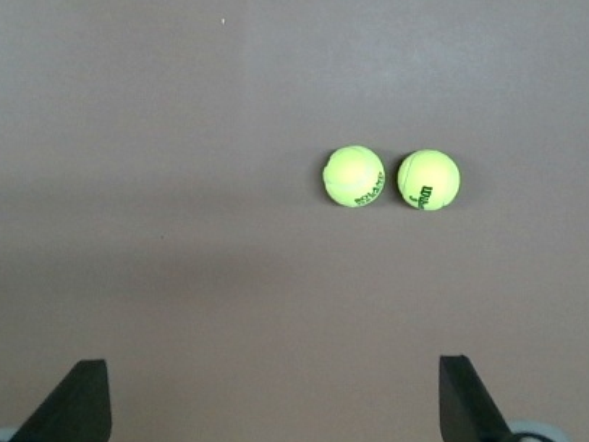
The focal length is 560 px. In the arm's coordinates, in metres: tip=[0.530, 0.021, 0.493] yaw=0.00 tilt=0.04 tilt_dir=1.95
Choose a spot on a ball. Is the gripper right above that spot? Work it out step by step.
Ball: pixel (355, 174)
Spot straight below the gripper: (304, 179)
Gap right in the picture ≈ 0.055 m
Gap up in the picture ≈ 0.011 m
Picture right, in the arm's axes = (cos(yaw), sin(yaw)) = (cos(0.00), sin(0.00)) = (1.000, 0.000)
Picture up, in the arm's axes = (-sin(yaw), cos(yaw)) = (0.000, 1.000)
Move = gap right × picture right + gap up × picture up = 0.055 × (1.000, 0.000) + 0.011 × (0.000, 1.000) = (0.055, 0.011) m
Goal = tip + move = (0.530, 0.021) + (0.055, 0.011) = (0.585, 0.032) m
Length of the move = √(0.055² + 0.011²) = 0.056 m
Lined up (within 0.02 m)? 0.056 ≥ 0.02, so no
